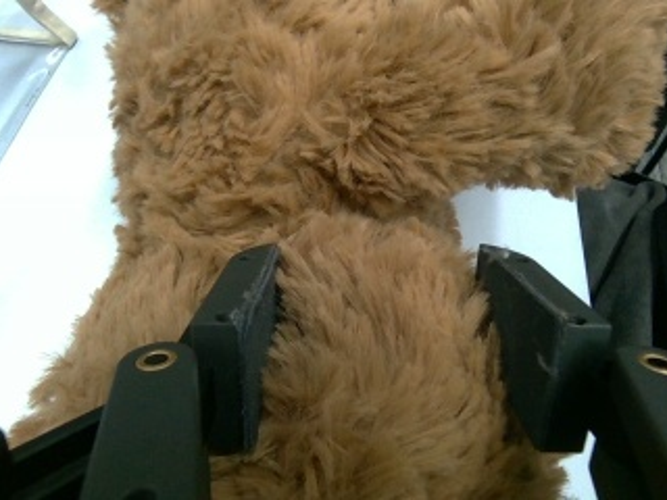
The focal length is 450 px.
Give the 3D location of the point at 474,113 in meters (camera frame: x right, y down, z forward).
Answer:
(0.035, -0.034, 0.111)

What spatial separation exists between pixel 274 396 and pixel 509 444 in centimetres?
4.6

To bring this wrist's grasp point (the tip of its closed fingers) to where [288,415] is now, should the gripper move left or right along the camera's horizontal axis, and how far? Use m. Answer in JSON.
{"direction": "left", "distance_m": 0.020}

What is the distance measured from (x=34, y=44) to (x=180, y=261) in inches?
9.77

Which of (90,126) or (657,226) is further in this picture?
(657,226)

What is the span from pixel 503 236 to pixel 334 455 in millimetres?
162

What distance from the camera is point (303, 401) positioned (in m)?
0.087

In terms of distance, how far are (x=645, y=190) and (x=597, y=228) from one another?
2.66 inches

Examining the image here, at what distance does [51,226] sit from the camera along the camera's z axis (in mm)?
219

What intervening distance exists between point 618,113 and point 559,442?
3.55 inches

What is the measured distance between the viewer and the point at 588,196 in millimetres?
356

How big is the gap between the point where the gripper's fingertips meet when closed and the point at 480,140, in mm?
45

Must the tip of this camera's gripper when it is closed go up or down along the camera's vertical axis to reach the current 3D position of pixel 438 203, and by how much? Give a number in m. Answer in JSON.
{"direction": "up", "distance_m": 0.019}

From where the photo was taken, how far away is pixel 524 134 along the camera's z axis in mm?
115

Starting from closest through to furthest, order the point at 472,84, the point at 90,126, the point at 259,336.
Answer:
the point at 259,336 < the point at 472,84 < the point at 90,126

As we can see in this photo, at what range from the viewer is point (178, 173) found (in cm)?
12.4

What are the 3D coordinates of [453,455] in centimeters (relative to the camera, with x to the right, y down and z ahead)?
(2.2, 3.8, 8.3)

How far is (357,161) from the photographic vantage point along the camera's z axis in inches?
4.47

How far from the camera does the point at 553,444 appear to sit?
73mm

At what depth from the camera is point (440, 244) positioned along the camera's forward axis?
10.8cm

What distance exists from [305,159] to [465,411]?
7.0cm

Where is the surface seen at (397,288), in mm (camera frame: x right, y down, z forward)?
(13, 8, 95)

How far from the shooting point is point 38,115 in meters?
0.249

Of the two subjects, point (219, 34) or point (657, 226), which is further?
point (657, 226)

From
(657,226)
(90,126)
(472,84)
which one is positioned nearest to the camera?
(472,84)

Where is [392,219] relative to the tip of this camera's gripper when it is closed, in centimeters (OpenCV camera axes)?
(0.4, -1.4, 0.6)

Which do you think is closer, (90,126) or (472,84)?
(472,84)
